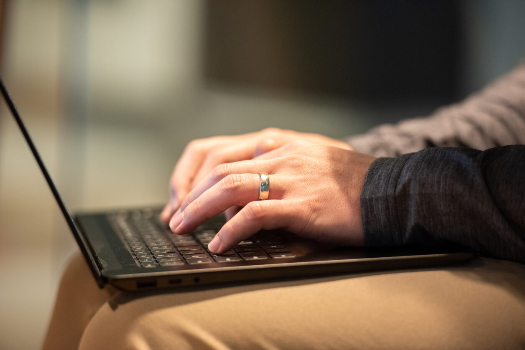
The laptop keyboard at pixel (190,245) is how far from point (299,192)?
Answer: approx. 8 cm
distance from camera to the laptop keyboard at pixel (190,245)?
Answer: approx. 41 cm
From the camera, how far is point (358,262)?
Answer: approx. 36 cm
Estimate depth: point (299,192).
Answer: approx. 40 cm
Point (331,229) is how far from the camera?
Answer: approx. 39 cm
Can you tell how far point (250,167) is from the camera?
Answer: approx. 43 cm
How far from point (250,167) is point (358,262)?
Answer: approx. 11 cm
